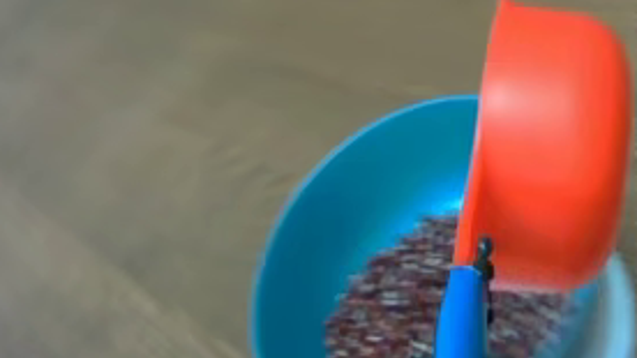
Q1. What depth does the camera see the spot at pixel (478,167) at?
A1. 0.135 m.

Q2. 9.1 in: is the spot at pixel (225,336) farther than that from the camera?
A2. Yep.

